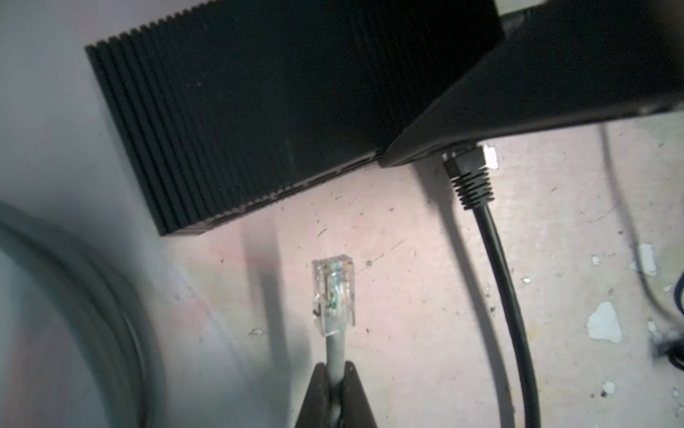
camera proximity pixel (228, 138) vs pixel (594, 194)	pixel (228, 138)
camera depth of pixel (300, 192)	11.6 cm
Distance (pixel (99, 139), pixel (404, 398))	19.2 cm
